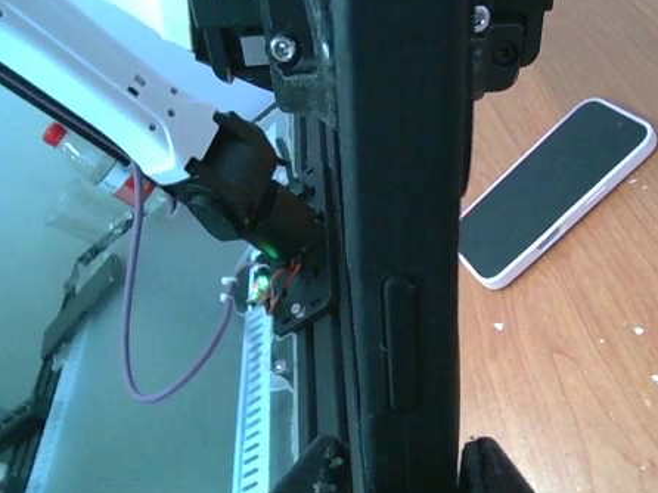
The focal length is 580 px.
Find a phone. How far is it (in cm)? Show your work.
Pixel: (598, 145)
Edge pixels: (466, 267), (630, 114)
Apparent size = sqrt((630 - 466)^2 + (267 - 114)^2) = 224 px
True size: about 15.1 cm
Depth = focal length * true size / apparent size = 580 * 15.1 / 224 = 39.1 cm
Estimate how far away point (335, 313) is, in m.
0.49
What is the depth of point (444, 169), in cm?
6.1
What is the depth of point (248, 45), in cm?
16.7
